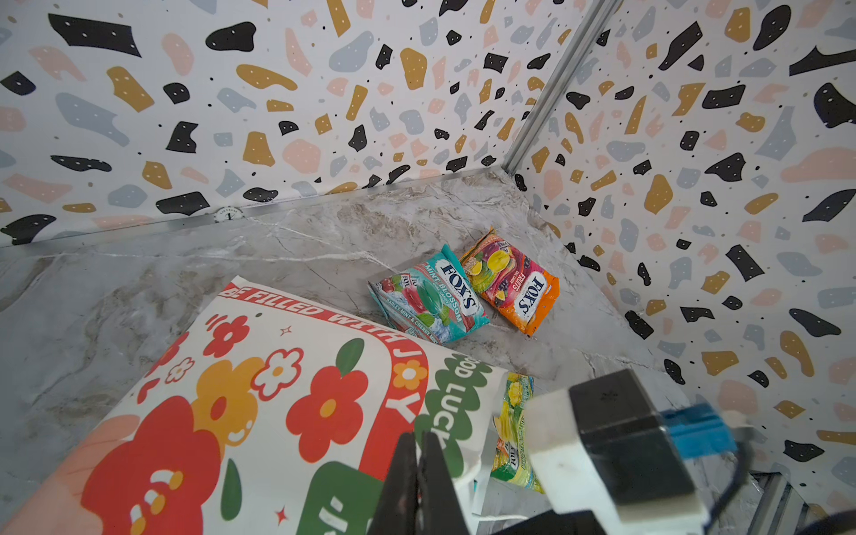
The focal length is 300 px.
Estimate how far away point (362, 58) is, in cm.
39.8
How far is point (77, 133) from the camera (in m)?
0.313
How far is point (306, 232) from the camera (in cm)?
46.6
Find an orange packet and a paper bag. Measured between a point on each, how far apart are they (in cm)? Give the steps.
Orange packet: at (515, 282), depth ≈ 49.5 cm
Paper bag: at (277, 393), depth ≈ 17.1 cm
Difference across the image ≈ 24.2 cm
Depth difference = 49.5 − 17.1 = 32.4 cm
Distance = √(difference across the image² + depth difference²) = √(24.2² + 32.4²) = 40.4 cm
